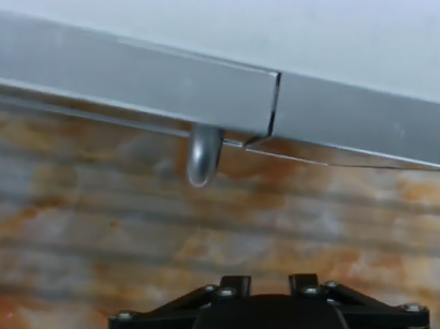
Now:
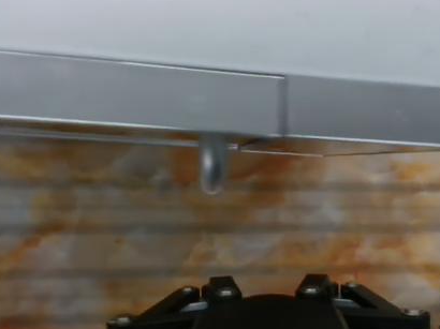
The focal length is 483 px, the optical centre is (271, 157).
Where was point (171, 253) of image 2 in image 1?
[164, 243]
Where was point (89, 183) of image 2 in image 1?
[92, 163]
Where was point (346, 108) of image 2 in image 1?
[340, 114]
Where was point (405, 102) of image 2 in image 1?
[402, 115]
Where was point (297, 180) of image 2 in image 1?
[300, 186]
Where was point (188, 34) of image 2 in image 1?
[187, 20]
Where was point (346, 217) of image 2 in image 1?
[345, 229]
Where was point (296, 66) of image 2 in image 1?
[294, 65]
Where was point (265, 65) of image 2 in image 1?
[262, 60]
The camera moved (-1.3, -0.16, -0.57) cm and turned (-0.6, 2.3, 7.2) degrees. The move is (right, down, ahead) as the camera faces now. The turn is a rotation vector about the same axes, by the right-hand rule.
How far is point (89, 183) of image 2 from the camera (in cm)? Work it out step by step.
In image 1: (92, 163)
Lens distortion: small
With the camera's turn undone = (92, 163) rotated by (0.6, -2.3, -7.2) degrees = (72, 182)
Parallax in x = 72 - 89 = -17 px
Pixels from centre = 72 - 271 = -199 px
Depth = (focal length * move right - pixels from centre * move ahead) / parallax = (483 * (-1.3) - (-199) * (-0.57)) / (-17) = (-627.9 - 113.43) / (-17) = -741.33 / (-17) = 43.6 cm
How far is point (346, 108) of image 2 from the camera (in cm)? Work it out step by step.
In image 1: (340, 114)
Lens distortion: small
With the camera's turn undone = (340, 114) rotated by (0.6, -2.3, -7.2) degrees = (314, 102)
Parallax in x = 314 - 346 = -32 px
Pixels from centre = 314 - 271 = 43 px
Depth = (focal length * move right - pixels from centre * move ahead) / parallax = (483 * (-1.3) - 43 * (-0.57)) / (-32) = (-627.9 - (-24.51)) / (-32) = -603.39 / (-32) = 18.9 cm
